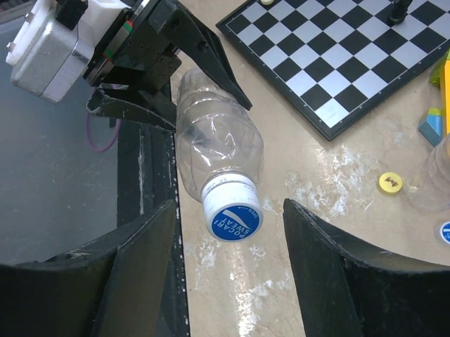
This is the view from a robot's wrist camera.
False or true: the yellow cap near column 389, row 182 is not larger than the bottle near column 219, row 143 in real life? Answer: True.
In a left-right flipped copy of this picture, which side would the bottle near column 219, row 143 be on relative to the yellow cap near column 389, row 182, right or left? Answer: Right.
Were the two exactly the same model, which would appear bigger in this gripper's view, the white cap near column 232, row 207 or the yellow cap near column 389, row 182? Answer: The white cap.
From a fixed spot the same distance from both, which of the bottle near column 219, row 143 or the white cap near column 232, row 207 would need less zoom to fill the frame? Answer: The bottle.
Counting pixel columns from the left edge, does the yellow cap near column 389, row 182 sit in a higher-numbered column than the bottle near column 219, row 143? Answer: Yes.
Leaving out the nearer of the white cap near column 232, row 207 and the yellow cap near column 389, row 182 to the camera, is the yellow cap near column 389, row 182 the one left? Answer: Yes.
